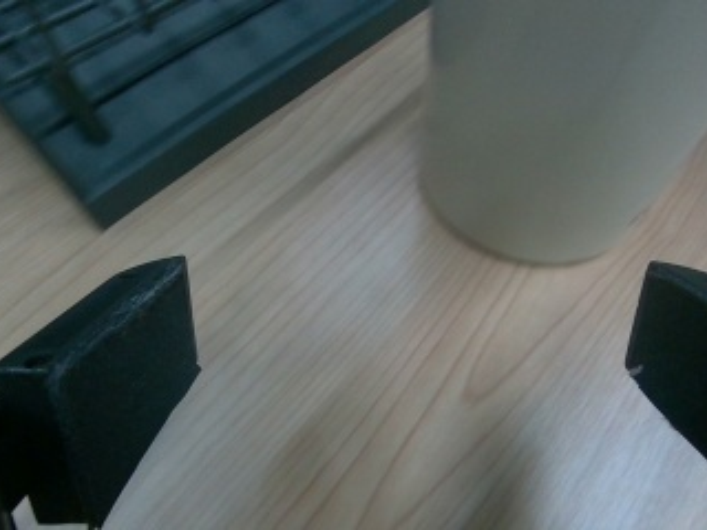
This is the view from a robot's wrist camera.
* **sensor-to-pale cream tumbler near (573, 122) distance:** 11 cm
* **sensor-to-point at (462, 252) distance:** 15 cm
* **sensor-to-counter near (341, 365) distance:** 14 cm
